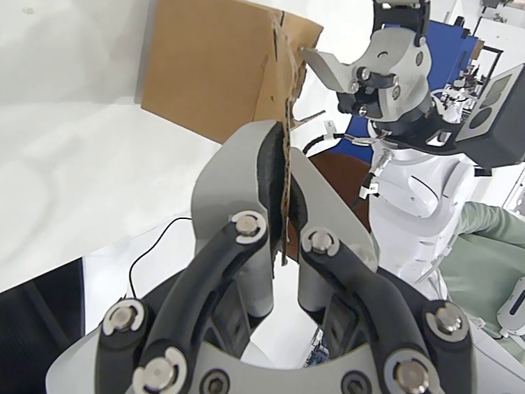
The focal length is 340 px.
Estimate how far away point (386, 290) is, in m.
0.07
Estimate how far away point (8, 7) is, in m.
0.14
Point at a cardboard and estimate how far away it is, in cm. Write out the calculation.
Location: (226, 65)
Opposite edges: (205, 136), (243, 0)
Size in pixels = √((243 − 205)² + (136 − 0)²) = 141 px
True size ≈ 7.9 cm
Depth = focal length × true size / size in pixels = 340 × 7.9 / 141 = 19.0 cm
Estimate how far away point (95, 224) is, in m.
0.24
